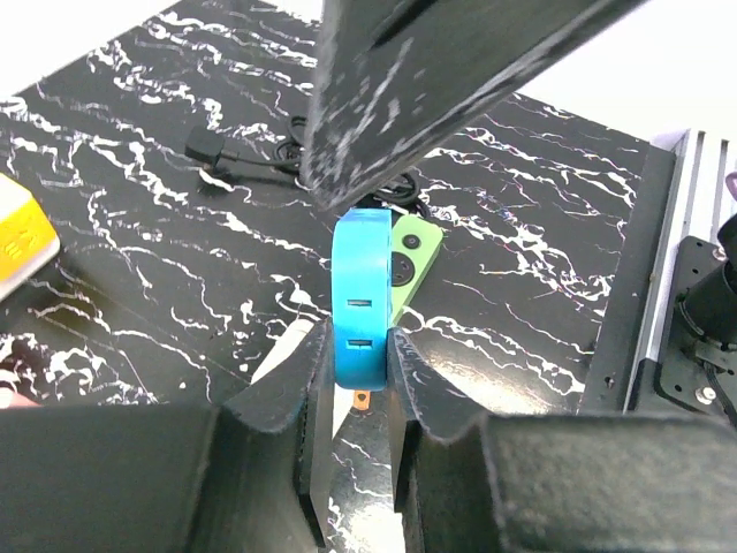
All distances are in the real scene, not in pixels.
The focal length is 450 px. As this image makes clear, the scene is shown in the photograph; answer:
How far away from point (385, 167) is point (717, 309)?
1.354ft

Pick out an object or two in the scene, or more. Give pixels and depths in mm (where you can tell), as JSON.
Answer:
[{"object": "black cable", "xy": [248, 161]}, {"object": "plug", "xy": [363, 294], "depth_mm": 130}]

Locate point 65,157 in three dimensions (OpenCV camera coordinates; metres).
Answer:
(-0.330, -0.134, 0.481)

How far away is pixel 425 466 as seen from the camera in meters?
0.07

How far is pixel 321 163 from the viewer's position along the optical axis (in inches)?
4.03

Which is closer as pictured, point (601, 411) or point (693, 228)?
point (601, 411)

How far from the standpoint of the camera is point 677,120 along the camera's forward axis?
23.44 inches

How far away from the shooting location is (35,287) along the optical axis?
1.284ft

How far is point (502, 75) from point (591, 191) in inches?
19.48

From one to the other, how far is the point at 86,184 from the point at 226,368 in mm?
264

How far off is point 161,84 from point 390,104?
58.1 centimetres

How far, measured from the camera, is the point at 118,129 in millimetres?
511

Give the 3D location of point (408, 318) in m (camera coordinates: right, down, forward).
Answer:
(0.034, 0.034, 0.403)

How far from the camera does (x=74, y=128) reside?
0.51m

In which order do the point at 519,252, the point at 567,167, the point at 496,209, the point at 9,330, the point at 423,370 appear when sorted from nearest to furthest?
the point at 423,370
the point at 9,330
the point at 519,252
the point at 496,209
the point at 567,167

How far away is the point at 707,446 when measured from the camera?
0.03m

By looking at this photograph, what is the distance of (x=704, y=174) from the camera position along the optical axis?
54.6cm

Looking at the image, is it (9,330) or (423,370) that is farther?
(9,330)
